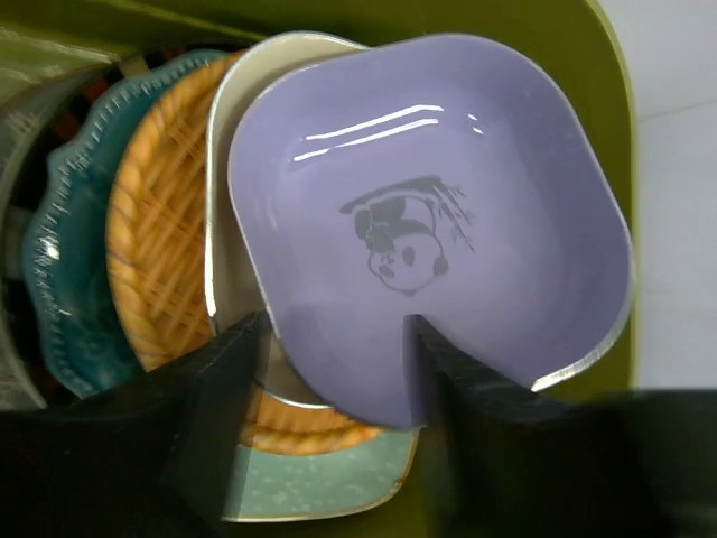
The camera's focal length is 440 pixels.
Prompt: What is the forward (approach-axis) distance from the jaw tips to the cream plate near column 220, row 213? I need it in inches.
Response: 1.1 in

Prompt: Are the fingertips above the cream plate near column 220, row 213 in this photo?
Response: no

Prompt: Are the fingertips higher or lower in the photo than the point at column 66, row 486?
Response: higher

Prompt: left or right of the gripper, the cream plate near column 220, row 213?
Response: left

